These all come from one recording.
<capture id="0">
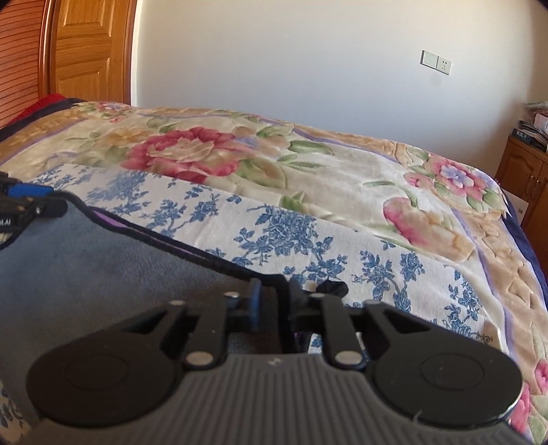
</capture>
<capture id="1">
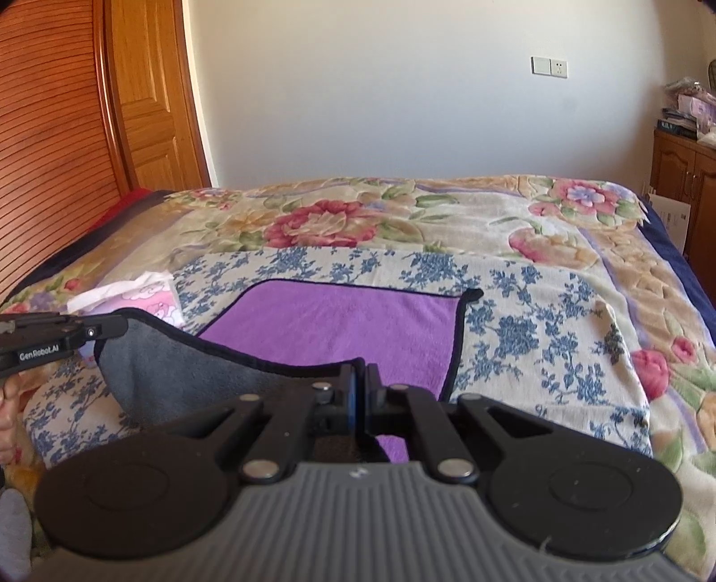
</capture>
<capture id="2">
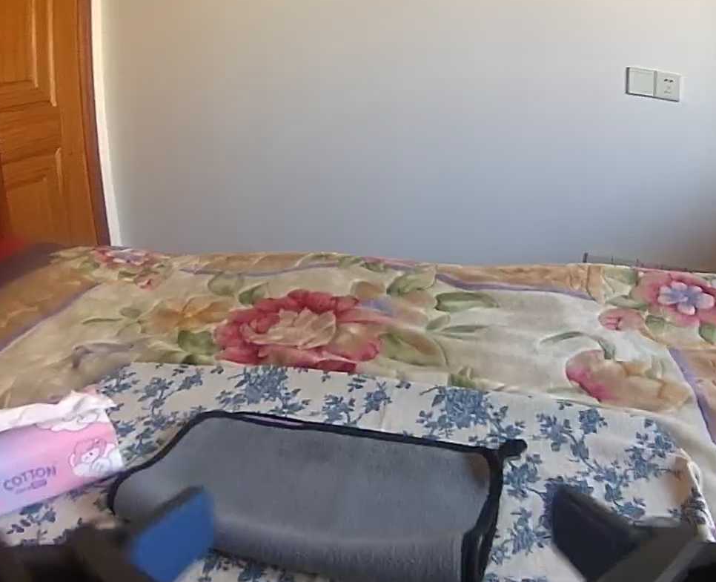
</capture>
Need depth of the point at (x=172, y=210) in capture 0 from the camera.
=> I'd say 266 millimeters.
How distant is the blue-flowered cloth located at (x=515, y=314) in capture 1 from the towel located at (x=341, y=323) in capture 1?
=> ~195 millimeters
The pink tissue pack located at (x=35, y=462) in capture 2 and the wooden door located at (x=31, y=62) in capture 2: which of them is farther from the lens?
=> The wooden door, I'd say.
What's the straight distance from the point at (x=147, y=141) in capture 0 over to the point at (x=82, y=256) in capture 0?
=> Somewhere around 413 millimeters.
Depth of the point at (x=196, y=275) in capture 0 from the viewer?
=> I'd estimate 184 millimeters.
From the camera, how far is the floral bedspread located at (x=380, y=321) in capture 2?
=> About 822 millimeters from the camera.
